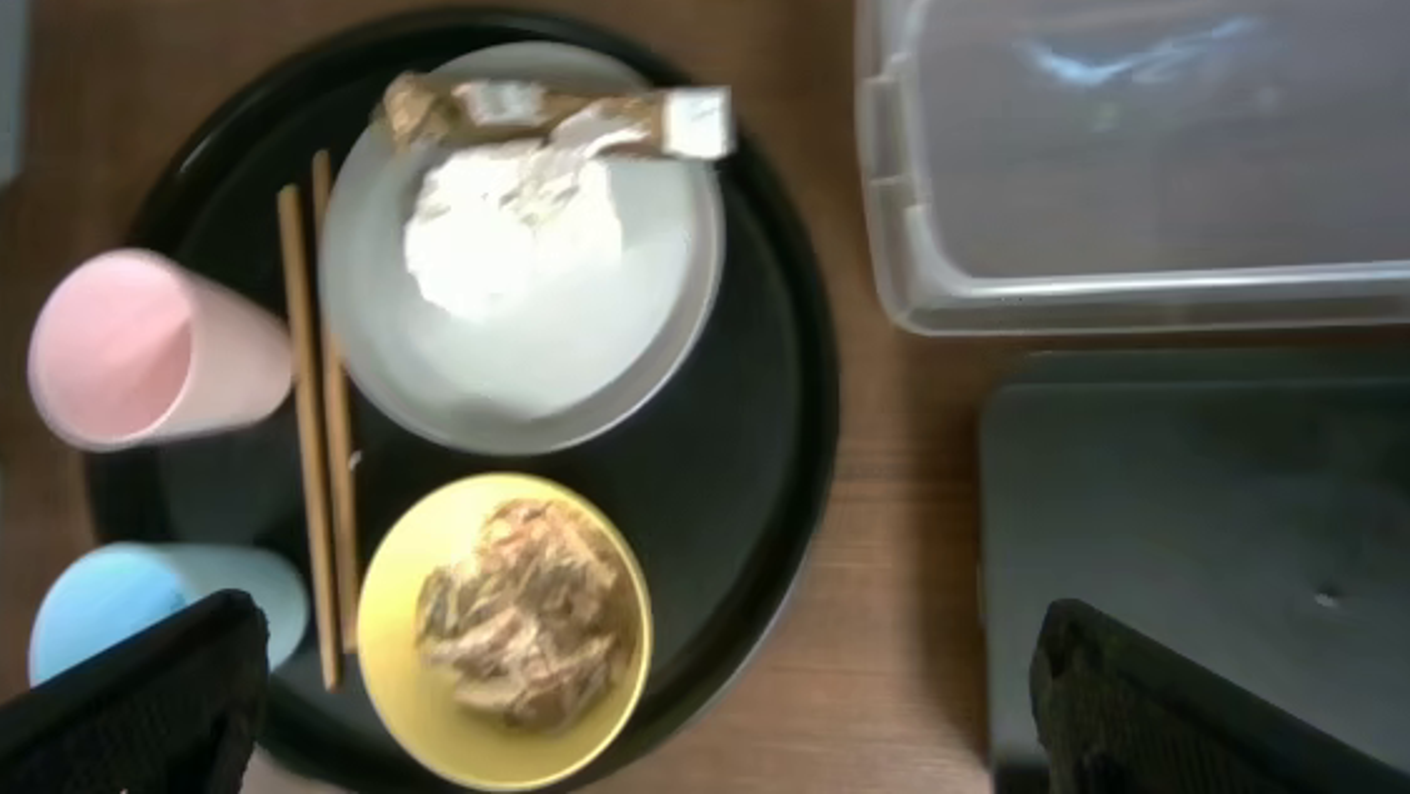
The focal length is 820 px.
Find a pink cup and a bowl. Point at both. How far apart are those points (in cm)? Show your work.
Pink cup: pixel (159, 356), depth ≈ 35.9 cm
Bowl: pixel (492, 757), depth ≈ 31.9 cm
Gap in the image plane ≈ 22.1 cm
Depth gap = 35.9 − 31.9 = 4.0 cm
Distance = √(gap in the image plane² + depth gap²) = √(22.1² + 4.0²) = 22.5 cm
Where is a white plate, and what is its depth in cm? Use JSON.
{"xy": [509, 384], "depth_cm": 37.6}
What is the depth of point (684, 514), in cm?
35.6
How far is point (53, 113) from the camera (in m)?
0.453
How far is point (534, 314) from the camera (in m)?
0.379
